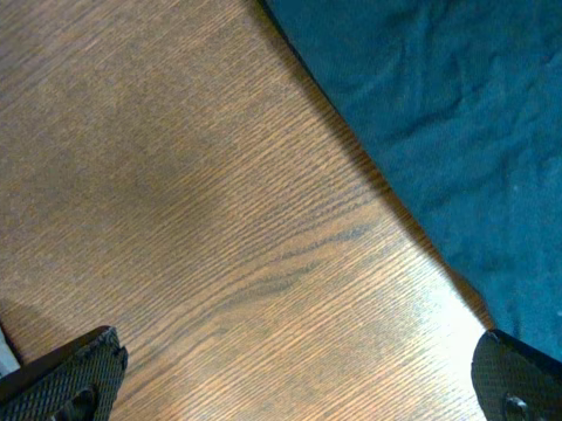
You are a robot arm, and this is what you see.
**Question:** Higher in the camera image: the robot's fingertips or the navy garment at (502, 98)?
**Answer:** In the camera image, the navy garment at (502, 98) appears higher than the robot's fingertips.

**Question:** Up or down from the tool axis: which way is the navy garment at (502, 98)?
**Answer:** The gripper should go up.

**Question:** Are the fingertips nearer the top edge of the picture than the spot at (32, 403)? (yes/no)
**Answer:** Yes.

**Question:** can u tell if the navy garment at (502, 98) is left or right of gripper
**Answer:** Right, I think.

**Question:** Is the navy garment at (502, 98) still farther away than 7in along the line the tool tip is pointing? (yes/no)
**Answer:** No

